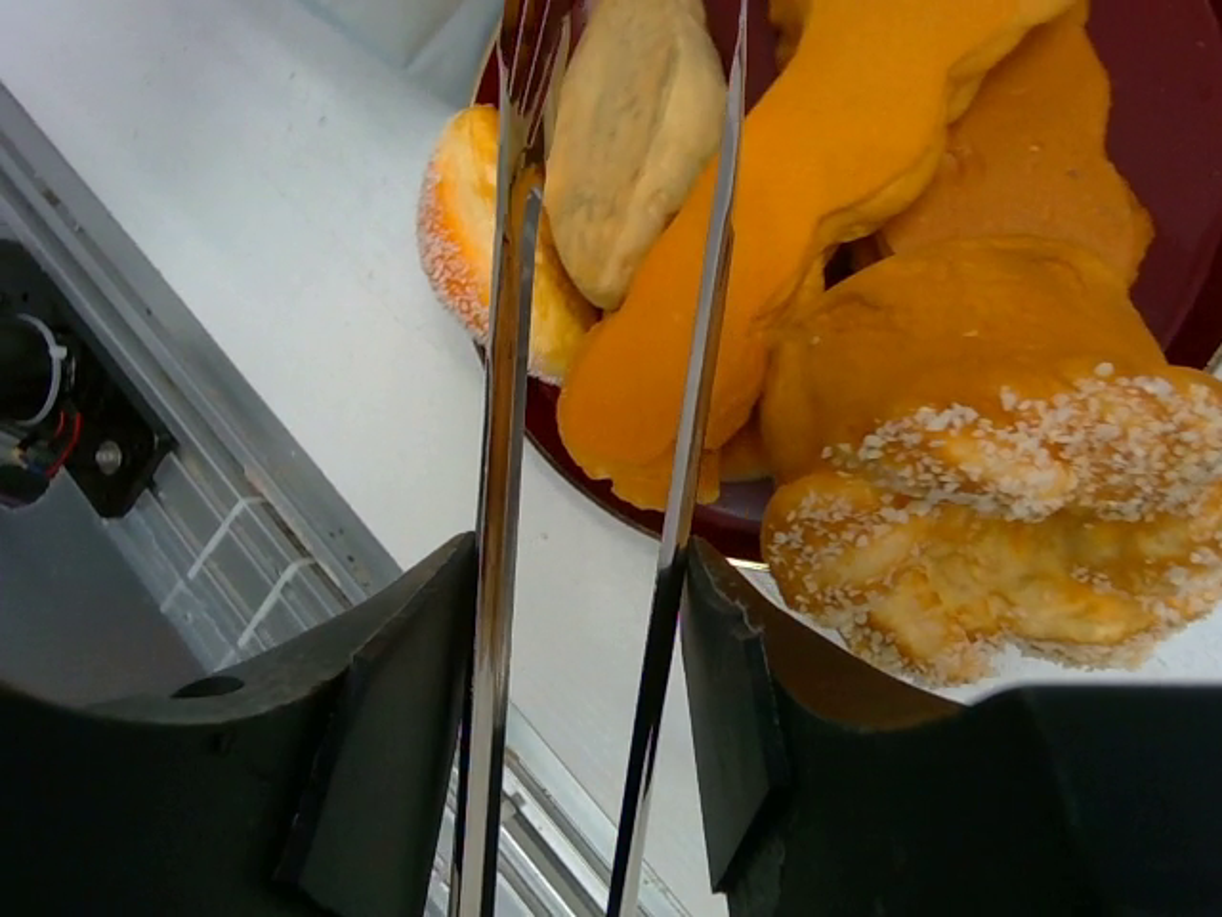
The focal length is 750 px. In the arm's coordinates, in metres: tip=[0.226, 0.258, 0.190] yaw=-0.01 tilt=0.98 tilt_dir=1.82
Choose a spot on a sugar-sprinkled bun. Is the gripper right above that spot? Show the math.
Sugar-sprinkled bun: at (999, 463)
Going straight down, the gripper lands at: (742, 528)
Error right in the picture ≈ 0.081 m
Error up in the picture ≈ 0.019 m
Picture right, in the arm's axes = (cos(yaw), sin(yaw)) = (cos(-0.01), sin(-0.01)) = (1.000, -0.010)
Picture up, in the arm's axes = (-sin(yaw), cos(yaw)) = (0.010, 1.000)
Move = error right × picture right + error up × picture up = 0.081 × (1.000, -0.010) + 0.019 × (0.010, 1.000) = (0.081, 0.018) m
Goal = tip + move = (0.226, 0.258) + (0.081, 0.018) = (0.307, 0.276) m
Length of the move = √(0.081² + 0.018²) = 0.083 m
Lined up (within 0.02 m)? 0.083 ≥ 0.02, so no
